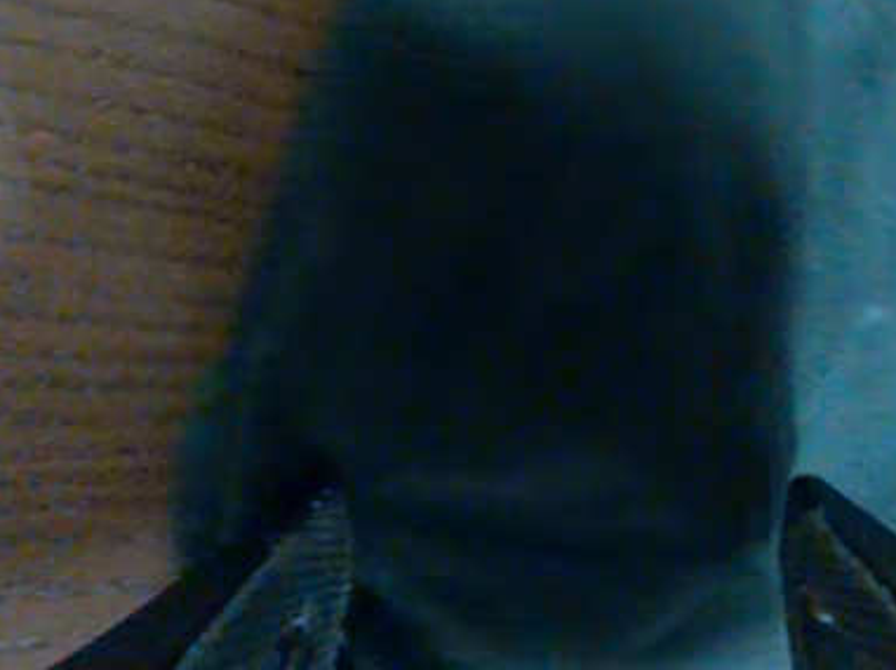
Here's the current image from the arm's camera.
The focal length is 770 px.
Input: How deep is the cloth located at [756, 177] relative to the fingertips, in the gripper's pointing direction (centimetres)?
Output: about 6 cm
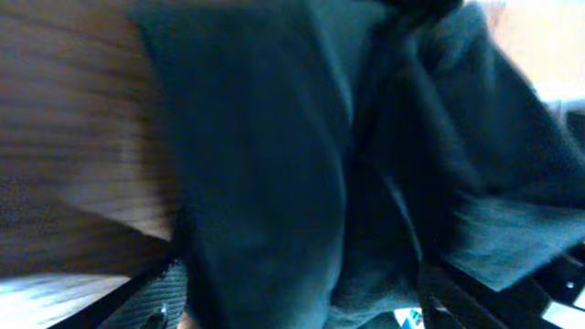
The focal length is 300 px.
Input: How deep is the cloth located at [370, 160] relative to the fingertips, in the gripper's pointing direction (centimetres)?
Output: about 3 cm
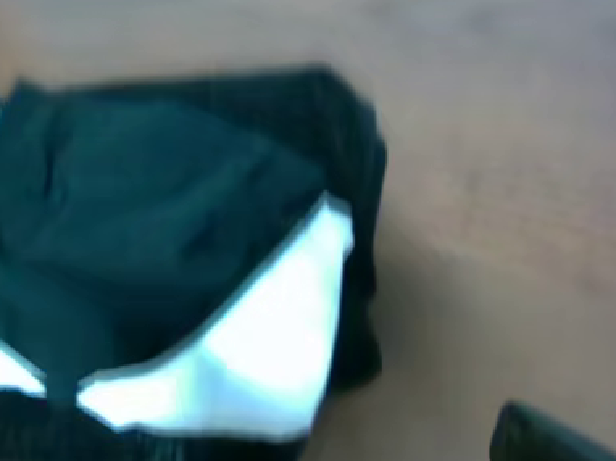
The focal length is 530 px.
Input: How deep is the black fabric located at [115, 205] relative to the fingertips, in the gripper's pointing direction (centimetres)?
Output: about 12 cm
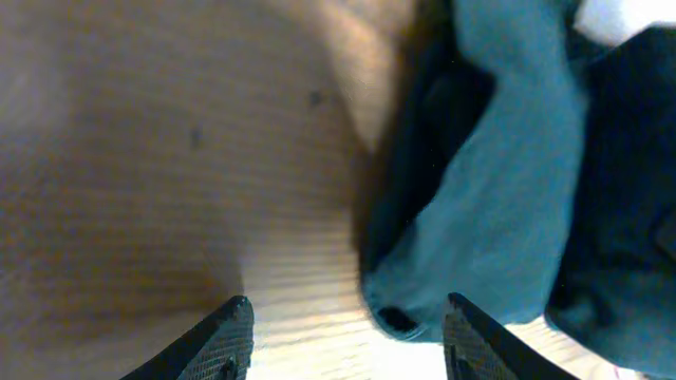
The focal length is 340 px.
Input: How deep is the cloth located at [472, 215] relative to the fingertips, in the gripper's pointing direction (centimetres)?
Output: about 4 cm
